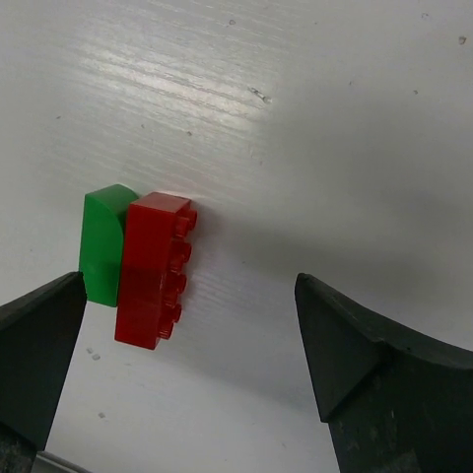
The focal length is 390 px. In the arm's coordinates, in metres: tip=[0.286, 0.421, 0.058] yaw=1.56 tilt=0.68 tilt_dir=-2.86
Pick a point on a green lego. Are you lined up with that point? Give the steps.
Green lego: pixel (106, 206)
Spot straight below the gripper: (210, 256)
Gap right in the image ≈ -0.035 m
Gap up in the image ≈ 0.029 m
Image right, in the arm's axes = (cos(yaw), sin(yaw)) = (cos(1.56), sin(1.56)) = (0.011, 1.000)
Image up, in the arm's axes = (-sin(yaw), cos(yaw)) = (-1.000, 0.011)
Move = gap right × image right + gap up × image up = -0.035 × (0.011, 1.000) + 0.029 × (-1.000, 0.011) = (-0.029, -0.035) m
Target = tip + move = (0.286, 0.421) + (-0.029, -0.035) = (0.257, 0.386) m
Distance to move = √((-0.029)² + (-0.035)²) = 0.045 m
Lined up (within 0.02 m)? 0.045 ≥ 0.02, so no
